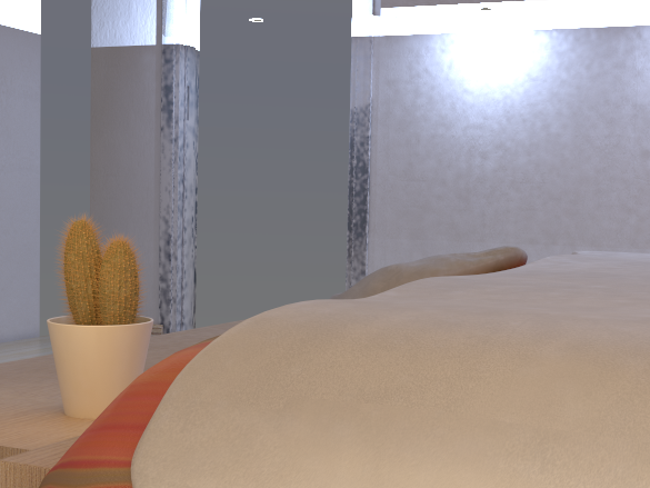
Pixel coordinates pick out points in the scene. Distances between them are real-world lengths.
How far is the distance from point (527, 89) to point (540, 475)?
325 cm

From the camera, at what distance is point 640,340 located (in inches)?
31.3

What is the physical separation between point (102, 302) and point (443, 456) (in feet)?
2.55

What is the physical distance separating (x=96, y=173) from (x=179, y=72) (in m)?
0.64

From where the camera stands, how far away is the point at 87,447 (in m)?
0.86

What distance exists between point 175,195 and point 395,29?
49.5 inches

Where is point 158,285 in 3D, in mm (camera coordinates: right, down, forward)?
(-755, 189, 4579)

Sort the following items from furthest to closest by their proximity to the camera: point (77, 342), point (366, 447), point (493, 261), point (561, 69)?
point (561, 69), point (493, 261), point (77, 342), point (366, 447)

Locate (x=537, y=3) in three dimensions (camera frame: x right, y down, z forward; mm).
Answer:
(783, -886, 3606)

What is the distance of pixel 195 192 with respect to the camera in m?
4.67

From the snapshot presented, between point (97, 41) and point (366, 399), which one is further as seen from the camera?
point (97, 41)

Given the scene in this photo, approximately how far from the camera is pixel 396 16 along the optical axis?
3.96 m

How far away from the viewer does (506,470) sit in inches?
27.8

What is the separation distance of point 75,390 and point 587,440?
2.82ft

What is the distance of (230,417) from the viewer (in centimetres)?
81

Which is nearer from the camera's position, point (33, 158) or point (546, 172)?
point (546, 172)

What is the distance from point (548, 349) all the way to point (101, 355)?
75 centimetres

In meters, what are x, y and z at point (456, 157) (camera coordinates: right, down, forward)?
(0.53, -0.35, 3.93)

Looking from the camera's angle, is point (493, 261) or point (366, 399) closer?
point (366, 399)

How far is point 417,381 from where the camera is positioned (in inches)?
31.1

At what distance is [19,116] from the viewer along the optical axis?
4.30 meters

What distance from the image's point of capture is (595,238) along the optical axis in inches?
145

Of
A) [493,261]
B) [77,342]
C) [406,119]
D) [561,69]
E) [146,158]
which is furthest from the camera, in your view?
[146,158]
